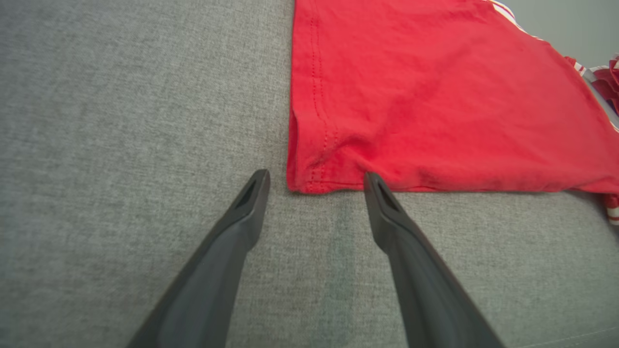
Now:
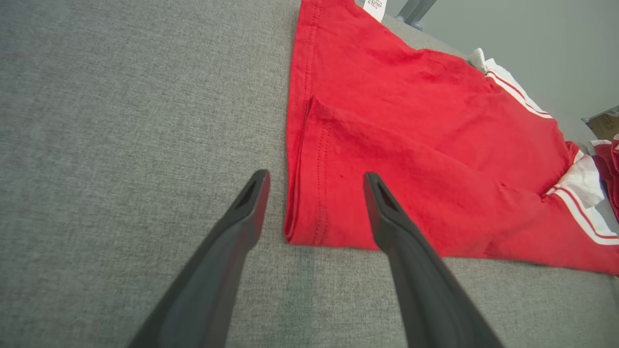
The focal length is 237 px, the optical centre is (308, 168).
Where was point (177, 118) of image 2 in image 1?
out of view
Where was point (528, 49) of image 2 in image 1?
[520, 18]
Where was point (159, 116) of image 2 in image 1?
out of view
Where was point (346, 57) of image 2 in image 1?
out of view
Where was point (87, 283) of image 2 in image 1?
[124, 21]
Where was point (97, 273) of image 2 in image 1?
[133, 17]
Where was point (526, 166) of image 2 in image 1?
[523, 56]
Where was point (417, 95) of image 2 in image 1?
out of view
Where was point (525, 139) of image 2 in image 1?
[518, 40]
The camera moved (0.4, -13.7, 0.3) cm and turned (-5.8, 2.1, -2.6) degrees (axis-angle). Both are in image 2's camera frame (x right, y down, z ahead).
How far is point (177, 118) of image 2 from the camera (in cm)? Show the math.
In image 1: out of view, so can't triangulate
Depth ≈ 13.5 cm
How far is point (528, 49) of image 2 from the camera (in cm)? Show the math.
In image 1: (520, 18)
Lens distortion: too large to triangulate
Depth ≈ 60.4 cm
